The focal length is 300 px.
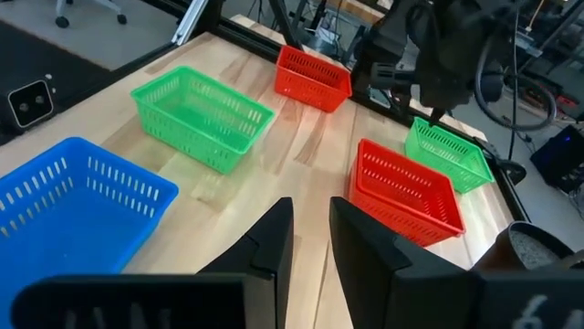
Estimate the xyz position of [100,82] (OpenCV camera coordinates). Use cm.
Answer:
(-26.8, -11.8, 42.0)

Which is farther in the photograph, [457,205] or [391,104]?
[391,104]

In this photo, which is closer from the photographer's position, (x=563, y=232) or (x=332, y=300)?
(x=332, y=300)

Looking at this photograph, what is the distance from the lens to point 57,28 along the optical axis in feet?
5.890

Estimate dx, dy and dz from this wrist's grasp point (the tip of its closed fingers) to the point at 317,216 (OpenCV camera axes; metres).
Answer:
(0.026, 0.048, 0.287)

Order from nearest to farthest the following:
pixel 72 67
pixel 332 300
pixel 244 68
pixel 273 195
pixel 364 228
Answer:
pixel 364 228 < pixel 332 300 < pixel 273 195 < pixel 244 68 < pixel 72 67

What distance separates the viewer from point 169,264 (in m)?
0.285

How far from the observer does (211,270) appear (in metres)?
0.060

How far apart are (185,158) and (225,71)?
0.827ft

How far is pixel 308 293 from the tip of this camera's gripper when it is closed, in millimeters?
237

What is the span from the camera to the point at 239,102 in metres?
0.425

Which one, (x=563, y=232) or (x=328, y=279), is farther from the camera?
(x=563, y=232)

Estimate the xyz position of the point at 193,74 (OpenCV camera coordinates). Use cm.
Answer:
(-13.5, -12.9, 42.1)

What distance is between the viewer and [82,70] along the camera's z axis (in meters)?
1.622

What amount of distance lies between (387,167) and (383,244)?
41.7 centimetres

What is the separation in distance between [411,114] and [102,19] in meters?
2.248

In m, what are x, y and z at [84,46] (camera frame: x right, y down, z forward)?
(-1.228, -0.715, 1.769)

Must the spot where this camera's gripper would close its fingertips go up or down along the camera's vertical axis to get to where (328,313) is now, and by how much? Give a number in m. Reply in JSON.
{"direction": "down", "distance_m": 0.134}

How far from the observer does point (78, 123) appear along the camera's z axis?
359 millimetres

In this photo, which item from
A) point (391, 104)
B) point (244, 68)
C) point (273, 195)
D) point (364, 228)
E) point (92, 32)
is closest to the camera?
point (364, 228)

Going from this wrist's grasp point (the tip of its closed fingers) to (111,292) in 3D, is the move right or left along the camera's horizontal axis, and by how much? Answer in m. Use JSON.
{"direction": "left", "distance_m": 0.031}

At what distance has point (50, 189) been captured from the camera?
26.7 centimetres

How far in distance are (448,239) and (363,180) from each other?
0.524ft

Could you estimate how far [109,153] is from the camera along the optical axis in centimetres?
27.5

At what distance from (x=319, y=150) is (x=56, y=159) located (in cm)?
35.2

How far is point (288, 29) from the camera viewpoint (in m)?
0.623

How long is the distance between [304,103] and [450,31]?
30.8 cm
